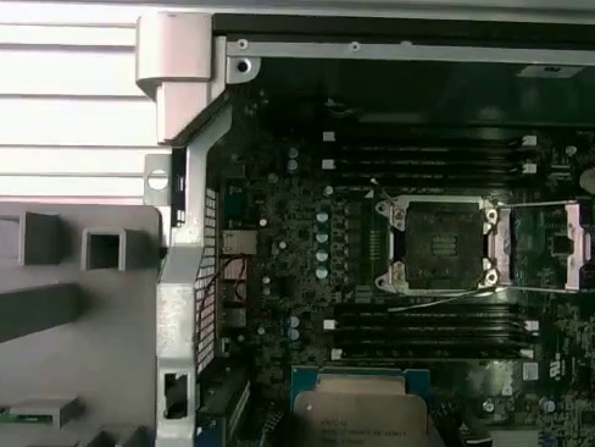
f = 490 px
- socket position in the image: [445, 241]
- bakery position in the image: no bakery in this image
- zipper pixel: no zipper in view
